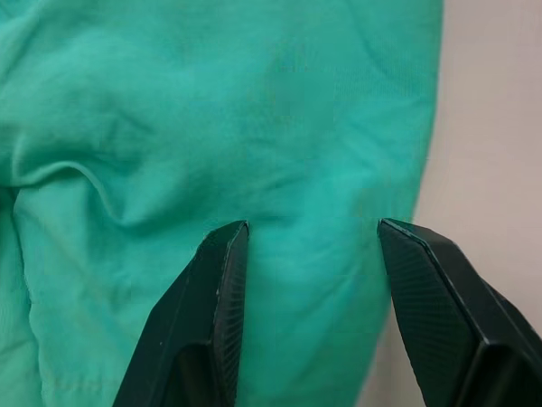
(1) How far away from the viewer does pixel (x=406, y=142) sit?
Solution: roughly 10.5cm
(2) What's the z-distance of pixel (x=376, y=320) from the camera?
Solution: roughly 9.6cm
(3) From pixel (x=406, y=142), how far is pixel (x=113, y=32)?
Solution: roughly 9.0cm
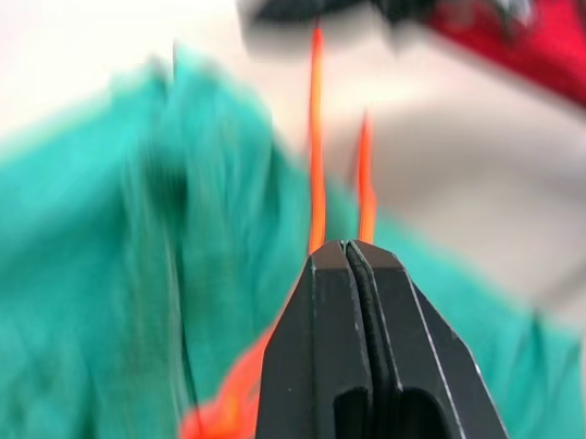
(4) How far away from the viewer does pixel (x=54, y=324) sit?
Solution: roughly 16.2cm
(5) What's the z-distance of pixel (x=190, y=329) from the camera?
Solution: roughly 16.5cm
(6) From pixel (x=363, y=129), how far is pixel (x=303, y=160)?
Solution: roughly 5.6cm
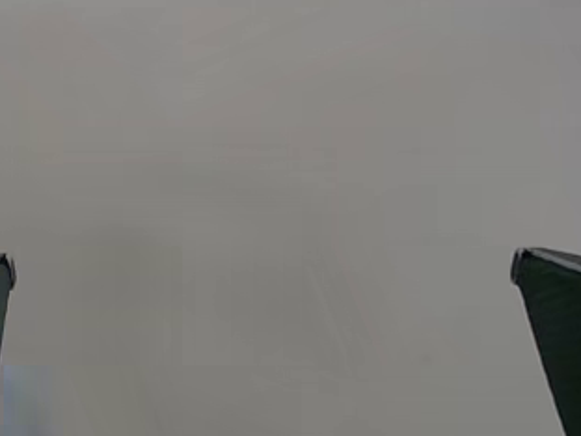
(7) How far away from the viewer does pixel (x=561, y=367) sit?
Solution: roughly 9.5cm
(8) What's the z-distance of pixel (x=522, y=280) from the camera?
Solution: roughly 10.5cm
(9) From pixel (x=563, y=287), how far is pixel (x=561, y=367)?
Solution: roughly 1.0cm
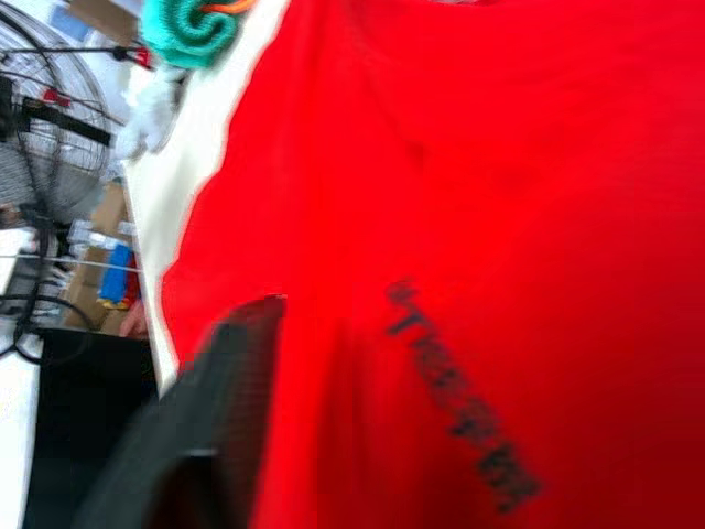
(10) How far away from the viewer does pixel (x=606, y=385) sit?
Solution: roughly 9.9cm
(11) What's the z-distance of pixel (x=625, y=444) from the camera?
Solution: roughly 9.4cm
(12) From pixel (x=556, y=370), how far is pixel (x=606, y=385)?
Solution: roughly 1.1cm
